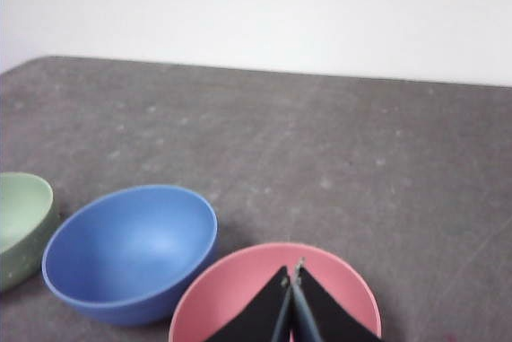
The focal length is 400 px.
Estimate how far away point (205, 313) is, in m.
0.325
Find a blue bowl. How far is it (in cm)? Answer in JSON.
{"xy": [122, 259], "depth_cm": 41.7}
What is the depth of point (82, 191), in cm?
53.5
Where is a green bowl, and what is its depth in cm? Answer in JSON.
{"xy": [30, 203], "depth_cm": 44.8}
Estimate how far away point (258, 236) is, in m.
0.459
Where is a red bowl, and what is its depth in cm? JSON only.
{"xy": [218, 295], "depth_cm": 33.6}
